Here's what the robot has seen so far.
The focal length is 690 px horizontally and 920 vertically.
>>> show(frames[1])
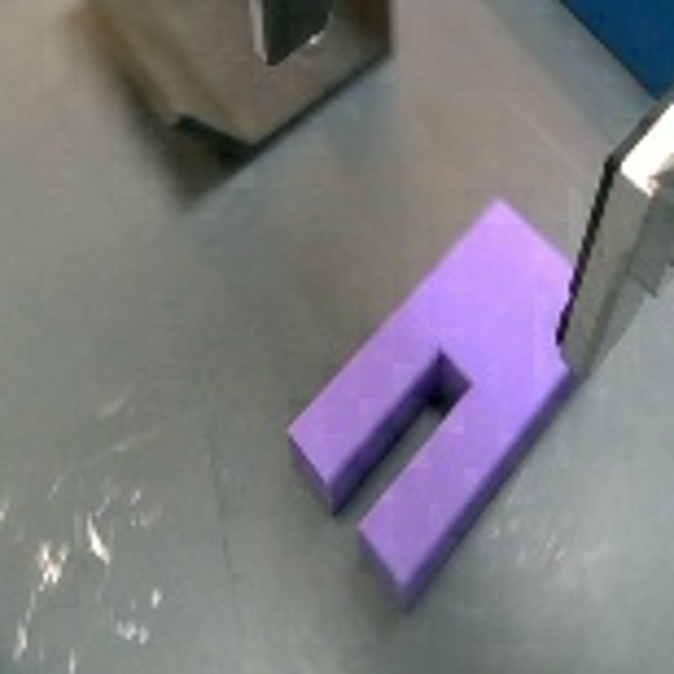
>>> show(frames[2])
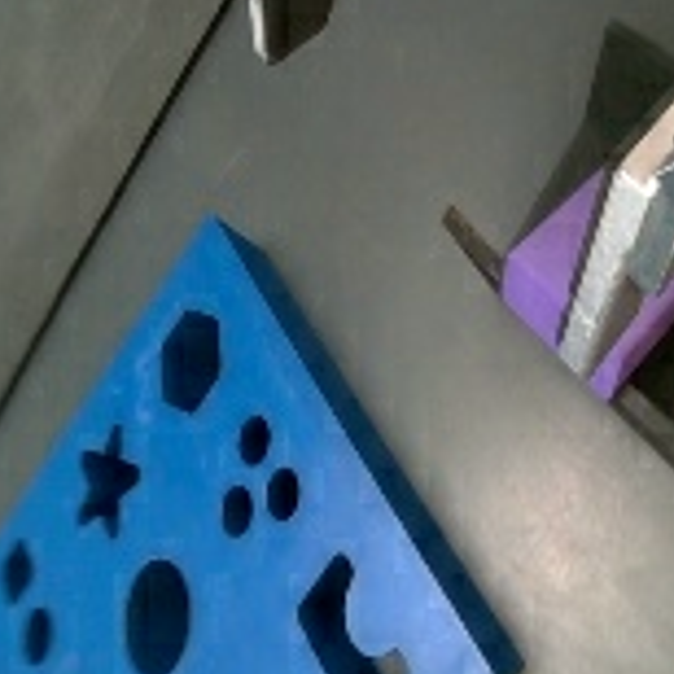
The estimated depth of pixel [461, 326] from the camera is 35.0 cm.
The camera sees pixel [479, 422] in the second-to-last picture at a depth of 21.1 cm.
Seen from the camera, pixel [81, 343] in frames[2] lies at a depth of 48.2 cm.
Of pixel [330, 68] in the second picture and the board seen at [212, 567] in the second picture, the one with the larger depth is pixel [330, 68] in the second picture.
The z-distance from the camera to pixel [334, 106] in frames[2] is 41.5 cm.
